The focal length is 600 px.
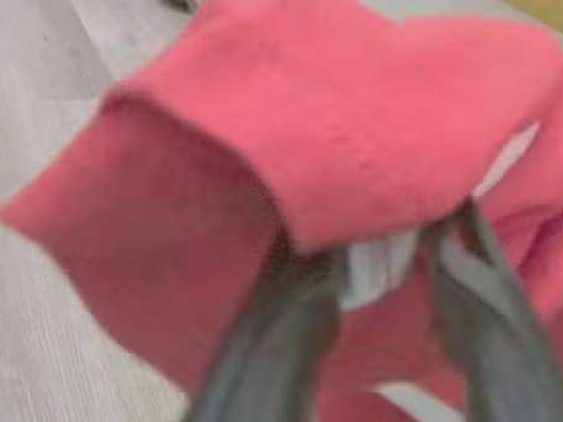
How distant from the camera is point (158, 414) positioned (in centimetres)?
75.8

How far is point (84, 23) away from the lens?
64.99 inches

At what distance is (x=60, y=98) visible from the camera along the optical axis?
4.304 ft

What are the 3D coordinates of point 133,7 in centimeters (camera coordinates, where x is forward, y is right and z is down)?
(183.0, -44.2, -60.7)

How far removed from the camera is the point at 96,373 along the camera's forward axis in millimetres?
793

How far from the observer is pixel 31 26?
159.2 cm

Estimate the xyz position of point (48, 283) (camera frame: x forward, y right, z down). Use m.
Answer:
(0.893, -0.303, 0.091)

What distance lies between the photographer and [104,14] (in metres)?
1.740

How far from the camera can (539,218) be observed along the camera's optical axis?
4.43 inches

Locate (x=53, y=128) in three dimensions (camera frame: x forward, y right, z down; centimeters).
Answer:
(121.1, -42.1, -16.1)

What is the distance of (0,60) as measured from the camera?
1404mm

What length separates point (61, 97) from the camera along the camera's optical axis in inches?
51.61
